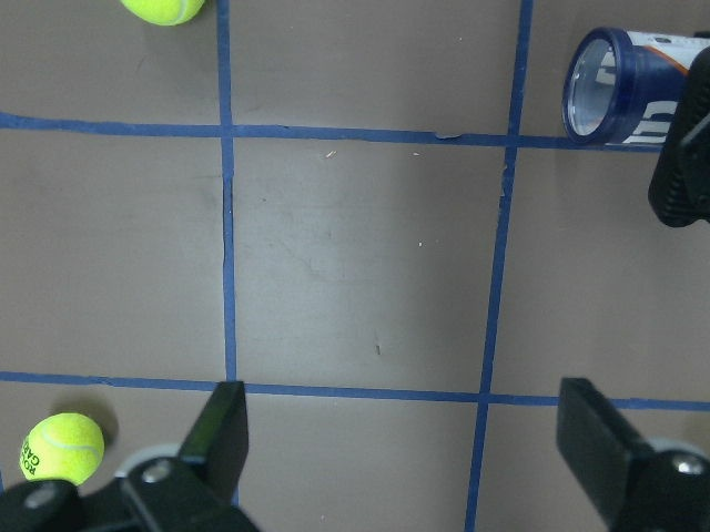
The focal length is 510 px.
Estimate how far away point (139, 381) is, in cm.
49.7
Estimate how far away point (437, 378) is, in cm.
49.1
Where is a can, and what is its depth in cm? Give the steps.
Pixel: (625, 82)
Edge pixels: (627, 144), (640, 32)
Apparent size = √((640 − 627)² + (144 − 32)²) = 113 px
Physical size ≈ 7.2 cm
Distance = focal length × physical size / apparent size = 510 × 7.2 / 113 = 32.5 cm
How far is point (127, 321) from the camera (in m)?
0.484
